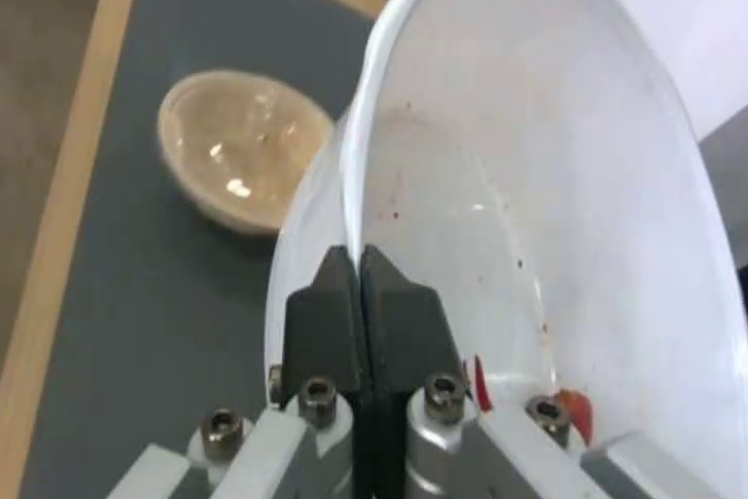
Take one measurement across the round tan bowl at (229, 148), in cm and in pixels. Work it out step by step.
Actual span: about 15.5 cm
Opposite edges: (199, 206), (267, 78)
Span in pixels = sqrt((267 - 199)^2 + (206 - 78)^2) = 145 px
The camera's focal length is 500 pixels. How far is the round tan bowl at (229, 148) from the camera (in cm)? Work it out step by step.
Distance = focal length * actual span / span in pixels = 500 * 15.5 / 145 = 53.4 cm
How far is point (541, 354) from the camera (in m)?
0.254
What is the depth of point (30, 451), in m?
0.399
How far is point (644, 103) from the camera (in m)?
0.228
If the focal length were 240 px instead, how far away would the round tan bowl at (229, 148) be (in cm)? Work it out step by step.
Distance = focal length * actual span / span in pixels = 240 * 15.5 / 145 = 25.7 cm
